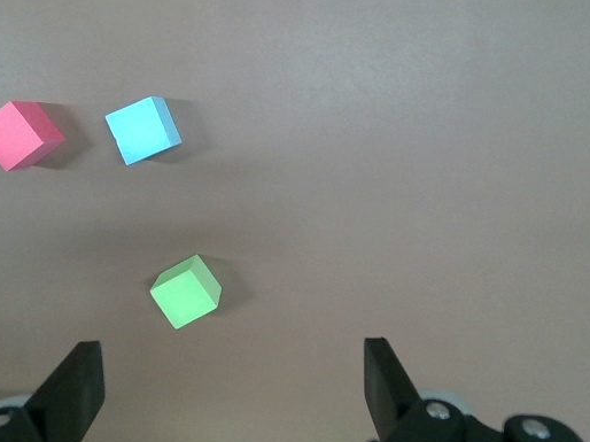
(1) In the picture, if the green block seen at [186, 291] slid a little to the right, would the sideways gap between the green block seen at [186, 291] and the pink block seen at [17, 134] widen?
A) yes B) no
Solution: A
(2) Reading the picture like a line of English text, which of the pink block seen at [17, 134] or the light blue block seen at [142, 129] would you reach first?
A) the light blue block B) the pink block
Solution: B
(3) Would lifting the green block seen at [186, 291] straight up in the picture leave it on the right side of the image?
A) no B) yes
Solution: A
